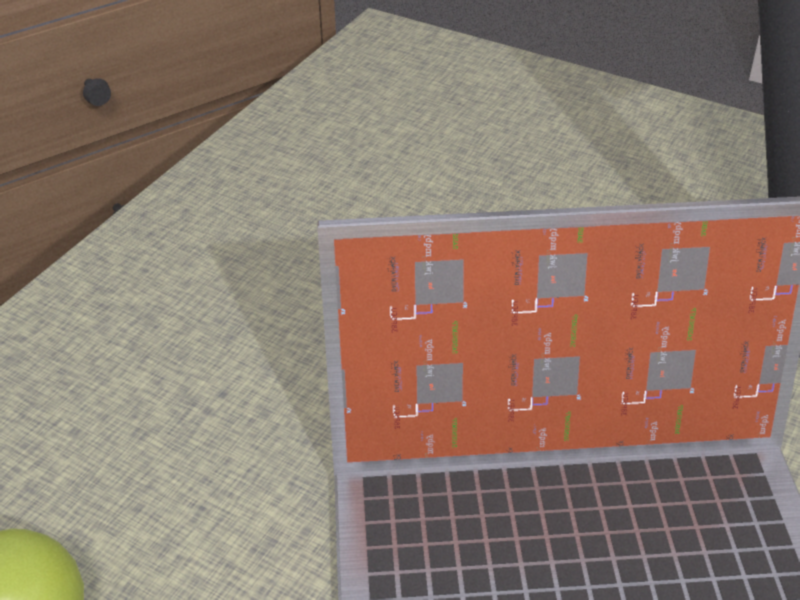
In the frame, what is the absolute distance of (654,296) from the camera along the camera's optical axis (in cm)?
68.2

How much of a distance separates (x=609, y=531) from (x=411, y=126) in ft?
1.605

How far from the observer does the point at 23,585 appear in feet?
1.996

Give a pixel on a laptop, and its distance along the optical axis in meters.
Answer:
(565, 402), 0.719 meters

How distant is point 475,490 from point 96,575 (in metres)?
0.244

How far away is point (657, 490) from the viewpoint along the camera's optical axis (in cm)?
72.4

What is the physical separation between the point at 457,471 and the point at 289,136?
1.427 feet

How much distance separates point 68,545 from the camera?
711mm

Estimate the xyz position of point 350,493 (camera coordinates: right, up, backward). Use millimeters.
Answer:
(-32, -125, -724)

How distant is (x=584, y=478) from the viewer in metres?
0.730

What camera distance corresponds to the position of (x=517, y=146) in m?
1.034

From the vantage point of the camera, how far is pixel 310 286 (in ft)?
2.926

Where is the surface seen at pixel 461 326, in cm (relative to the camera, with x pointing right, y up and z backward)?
(3.8, -1.6, -68.3)

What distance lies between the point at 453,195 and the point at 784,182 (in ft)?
1.018

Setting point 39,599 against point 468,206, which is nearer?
point 39,599

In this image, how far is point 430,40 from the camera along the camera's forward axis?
1.179 metres

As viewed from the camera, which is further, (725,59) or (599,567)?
(725,59)

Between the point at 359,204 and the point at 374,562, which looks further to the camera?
the point at 359,204
